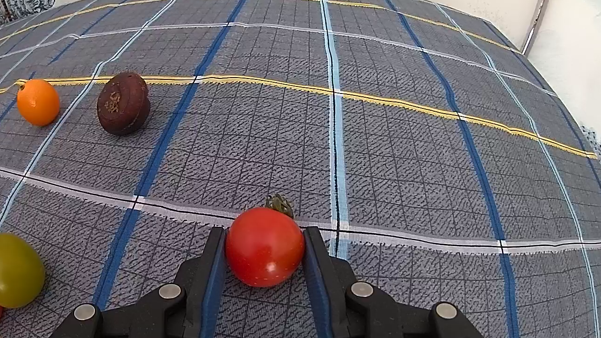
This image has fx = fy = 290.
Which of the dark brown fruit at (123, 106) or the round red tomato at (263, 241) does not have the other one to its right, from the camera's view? the round red tomato
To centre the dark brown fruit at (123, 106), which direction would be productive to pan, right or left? left
